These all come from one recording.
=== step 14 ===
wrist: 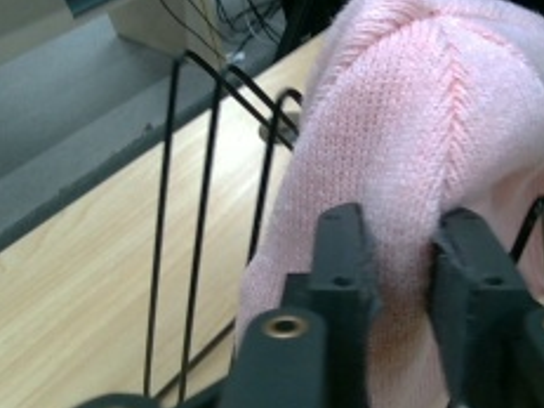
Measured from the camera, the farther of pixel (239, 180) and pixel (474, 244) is pixel (239, 180).
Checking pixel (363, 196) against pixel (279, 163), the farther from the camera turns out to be pixel (279, 163).
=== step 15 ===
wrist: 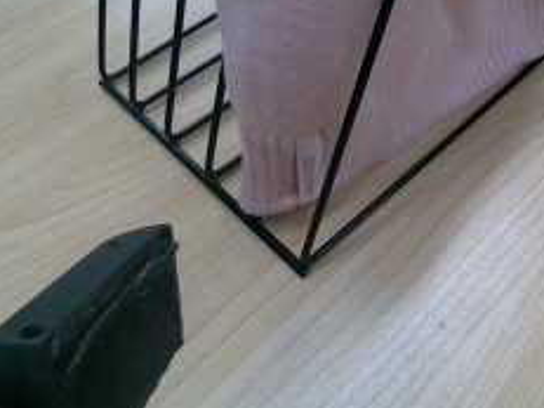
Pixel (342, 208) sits 22 centimeters from the camera.
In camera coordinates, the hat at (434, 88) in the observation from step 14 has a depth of 10 centimeters.
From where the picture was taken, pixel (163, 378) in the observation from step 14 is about 31 centimeters away.
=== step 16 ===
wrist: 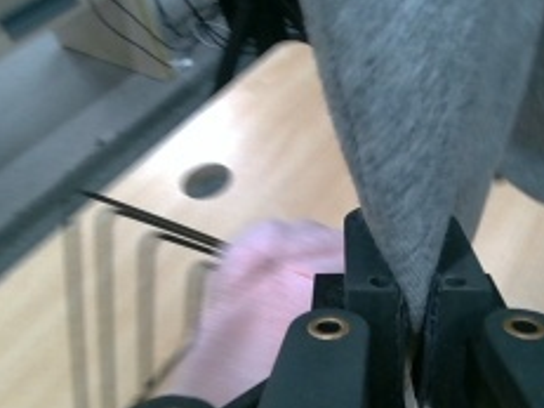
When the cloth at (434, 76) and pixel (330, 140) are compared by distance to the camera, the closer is the cloth at (434, 76).
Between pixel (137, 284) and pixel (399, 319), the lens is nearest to pixel (399, 319).
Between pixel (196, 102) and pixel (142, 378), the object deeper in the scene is pixel (196, 102).
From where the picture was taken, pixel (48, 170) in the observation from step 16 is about 154 centimeters away.
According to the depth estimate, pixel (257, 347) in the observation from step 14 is 7 centimeters from the camera.
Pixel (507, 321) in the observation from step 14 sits 7 centimeters from the camera.
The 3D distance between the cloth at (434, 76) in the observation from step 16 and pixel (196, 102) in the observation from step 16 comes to 162 centimeters.
